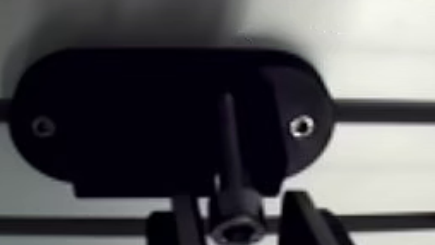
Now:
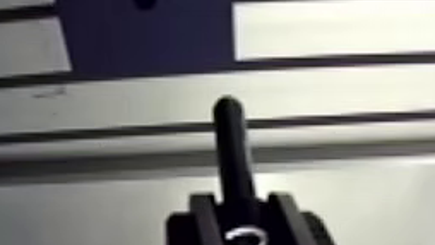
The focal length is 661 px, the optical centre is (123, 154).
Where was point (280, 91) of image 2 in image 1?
out of view
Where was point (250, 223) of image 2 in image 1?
on the gripper
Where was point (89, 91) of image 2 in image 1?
out of view
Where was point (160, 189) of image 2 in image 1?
out of view
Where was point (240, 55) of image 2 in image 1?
out of view
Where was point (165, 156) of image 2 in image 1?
out of view
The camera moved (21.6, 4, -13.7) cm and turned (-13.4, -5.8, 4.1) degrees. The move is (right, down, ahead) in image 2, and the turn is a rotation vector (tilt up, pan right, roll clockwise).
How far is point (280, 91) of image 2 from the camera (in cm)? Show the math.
Match in image 1: out of view, so can't triangulate
Depth ≈ 39.6 cm
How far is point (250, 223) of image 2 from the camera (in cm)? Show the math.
Match in image 1: it moves with the camera, so can't triangulate
Depth ≈ 16.5 cm
